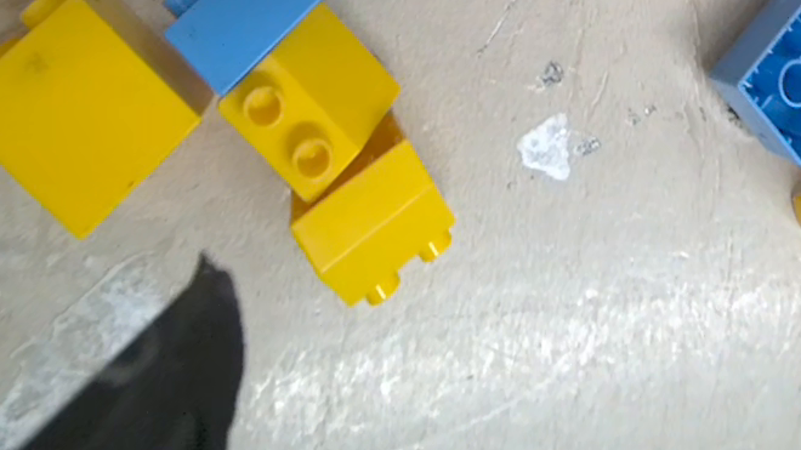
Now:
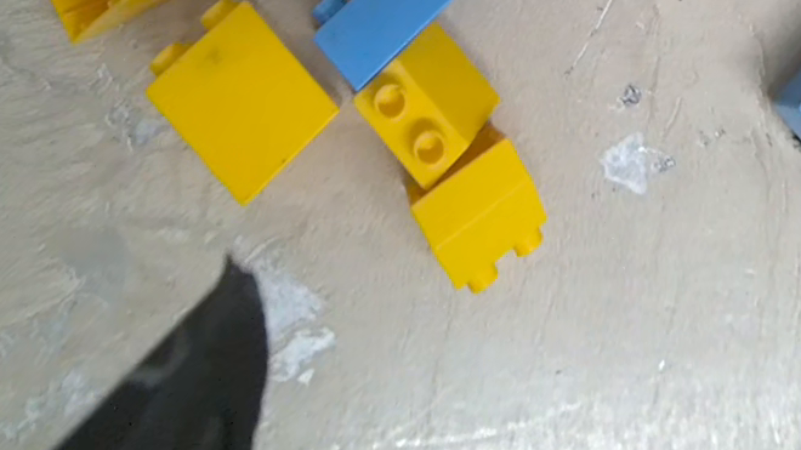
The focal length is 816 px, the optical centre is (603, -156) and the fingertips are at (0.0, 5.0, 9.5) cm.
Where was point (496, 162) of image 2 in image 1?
[393, 167]
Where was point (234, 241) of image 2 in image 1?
[85, 263]
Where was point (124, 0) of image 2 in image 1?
out of view
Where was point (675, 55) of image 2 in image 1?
[601, 27]
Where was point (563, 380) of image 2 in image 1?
[475, 387]
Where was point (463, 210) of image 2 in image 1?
[353, 225]
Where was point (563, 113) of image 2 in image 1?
[475, 96]
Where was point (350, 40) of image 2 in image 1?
[211, 36]
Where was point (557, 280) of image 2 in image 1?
[469, 281]
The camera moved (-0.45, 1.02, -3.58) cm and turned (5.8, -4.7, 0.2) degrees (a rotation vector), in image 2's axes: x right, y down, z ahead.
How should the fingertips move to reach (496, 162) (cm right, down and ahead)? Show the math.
Same point in image 1: (393, 167)
Lens distortion: small
With the camera's turn undone = (393, 167) rotated by (-5.8, 4.7, -0.2) degrees = (456, 261)
Disparity in y = 261 − 162 = 99 px
Pixels from centre = 261 − (-156) = 417 px
Depth = (focal length × move down − pixels from centre × move ahead) ÷ disparity = (816 × 1.02 − 417 × (-3.58)) ÷ 99 = (832.32 − (-1492.86)) ÷ 99 = 2325.18 ÷ 99 = 23.5 cm
Right of the camera ≈ -3.1 cm
Down from the camera ≈ 8.5 cm
Offset = (right, down, depth) − fingertips = (-3.1, 8.5, 23.5) − (0.0, 5.0, 9.5) = (-3.1, 3.5, 14.0) cm
Would the fingertips close on that exact spot? no
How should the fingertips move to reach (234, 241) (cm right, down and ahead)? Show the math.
Same point in image 1: (85, 263)
Lens distortion: small
With the camera's turn undone = (85, 263) rotated by (-5.8, 4.7, -0.2) degrees = (149, 351)
Disparity in y = 351 − 241 = 110 px
Pixels from centre = 351 − (-156) = 507 px
Depth = (focal length × move down − pixels from centre × move ahead) ÷ disparity = (816 × 1.02 − 507 × (-3.58)) ÷ 110 = (832.32 − (-1815.06)) ÷ 110 = 2647.38 ÷ 110 = 24.1 cm
Right of the camera ≈ -10.9 cm
Down from the camera ≈ 11.0 cm
Offset = (right, down, depth) − fingertips = (-10.9, 11.0, 24.1) − (0.0, 5.0, 9.5) = (-10.9, 6.0, 14.6) cm
Would the fingertips close on that exact spot? no
